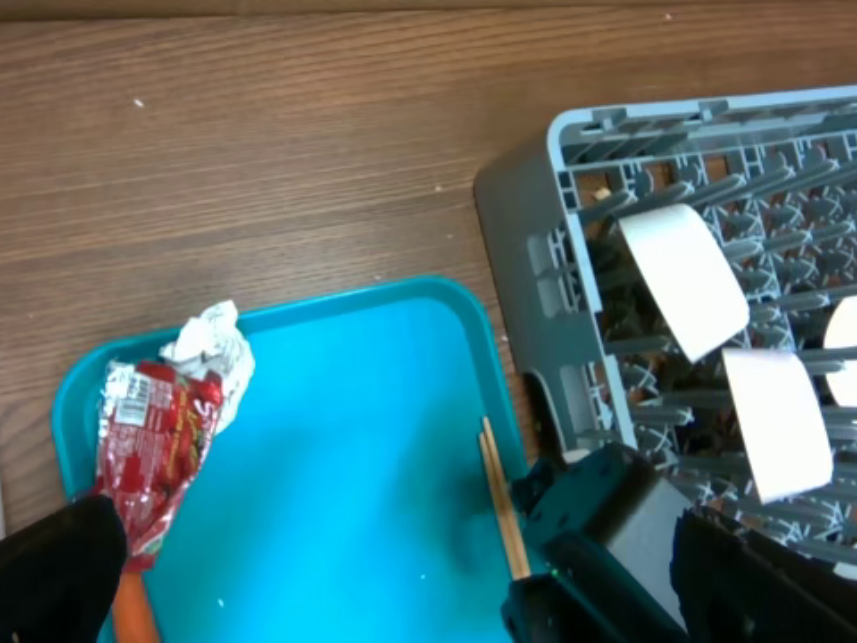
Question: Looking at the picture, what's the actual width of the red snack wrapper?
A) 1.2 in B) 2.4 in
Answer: B) 2.4 in

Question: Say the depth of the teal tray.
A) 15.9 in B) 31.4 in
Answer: A) 15.9 in

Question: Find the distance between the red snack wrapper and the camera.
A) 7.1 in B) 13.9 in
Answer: B) 13.9 in

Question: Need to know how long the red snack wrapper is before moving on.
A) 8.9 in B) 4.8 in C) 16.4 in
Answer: B) 4.8 in

